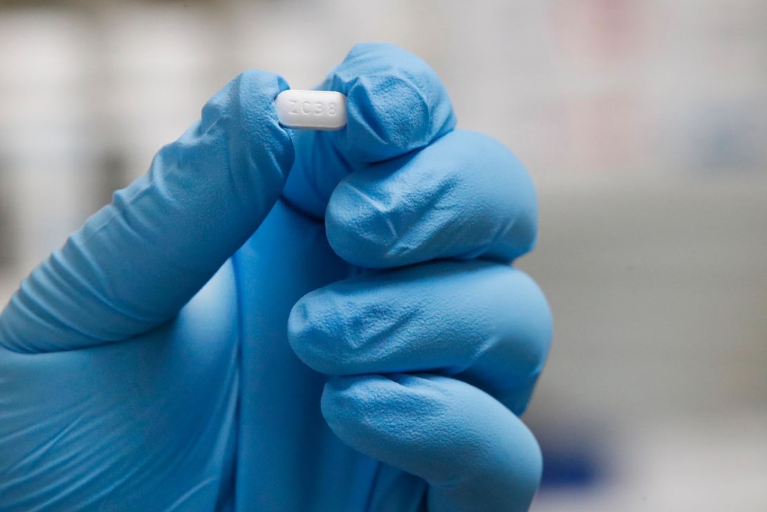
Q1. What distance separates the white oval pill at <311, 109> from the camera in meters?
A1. 0.167

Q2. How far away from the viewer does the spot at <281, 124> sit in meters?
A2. 0.169

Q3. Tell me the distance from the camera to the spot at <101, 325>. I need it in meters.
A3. 0.175

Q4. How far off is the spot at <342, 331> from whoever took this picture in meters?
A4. 0.169

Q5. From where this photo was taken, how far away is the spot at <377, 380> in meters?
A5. 0.172

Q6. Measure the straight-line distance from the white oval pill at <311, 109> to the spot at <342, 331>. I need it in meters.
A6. 0.040

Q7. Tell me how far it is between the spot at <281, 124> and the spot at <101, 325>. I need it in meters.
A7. 0.051

